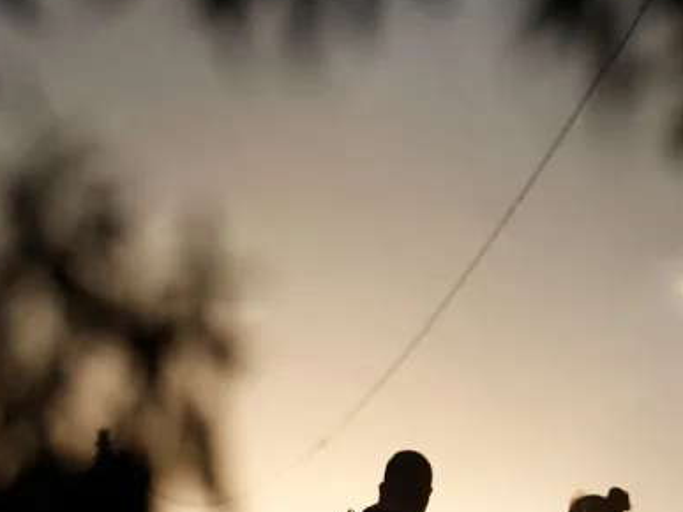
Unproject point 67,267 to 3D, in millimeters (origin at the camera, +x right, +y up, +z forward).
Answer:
(-3768, -159, 31271)

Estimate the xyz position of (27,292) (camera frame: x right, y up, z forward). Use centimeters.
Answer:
(-430, -50, 3107)

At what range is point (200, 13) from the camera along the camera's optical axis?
4.42 metres

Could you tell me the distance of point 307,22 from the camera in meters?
4.47

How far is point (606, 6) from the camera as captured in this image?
4.42 m

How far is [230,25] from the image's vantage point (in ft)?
14.6

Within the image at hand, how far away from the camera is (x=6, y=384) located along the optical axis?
110ft

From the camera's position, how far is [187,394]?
3617 centimetres

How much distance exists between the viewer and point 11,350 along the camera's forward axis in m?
32.2

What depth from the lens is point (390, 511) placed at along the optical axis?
751 cm

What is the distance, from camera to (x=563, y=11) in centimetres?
443
